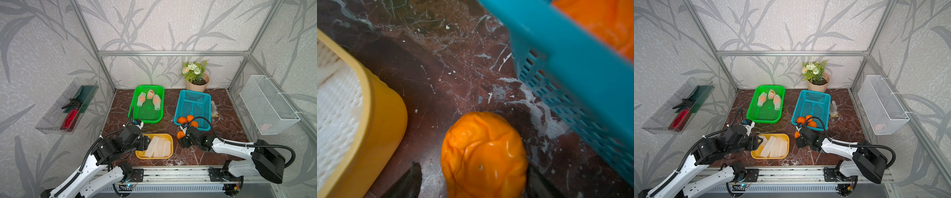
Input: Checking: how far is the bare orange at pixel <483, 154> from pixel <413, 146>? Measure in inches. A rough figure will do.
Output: around 4in
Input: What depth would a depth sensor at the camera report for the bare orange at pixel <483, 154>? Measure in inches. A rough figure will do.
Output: around 3in
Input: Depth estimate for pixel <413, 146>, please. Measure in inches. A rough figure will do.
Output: around 5in
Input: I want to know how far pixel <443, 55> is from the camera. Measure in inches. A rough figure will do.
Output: around 6in
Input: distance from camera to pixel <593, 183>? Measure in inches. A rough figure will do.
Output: around 5in
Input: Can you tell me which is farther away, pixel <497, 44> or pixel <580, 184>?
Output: pixel <497, 44>
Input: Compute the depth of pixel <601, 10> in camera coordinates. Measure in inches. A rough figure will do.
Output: around 3in
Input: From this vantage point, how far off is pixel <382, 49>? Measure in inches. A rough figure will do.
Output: around 7in
